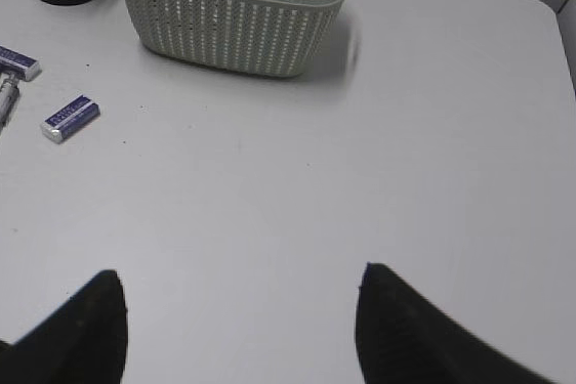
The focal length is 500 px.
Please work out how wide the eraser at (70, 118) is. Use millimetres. ~22 millimetres
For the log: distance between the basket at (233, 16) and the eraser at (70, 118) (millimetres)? ~164 millimetres
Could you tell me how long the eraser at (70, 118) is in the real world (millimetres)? ~50 millimetres
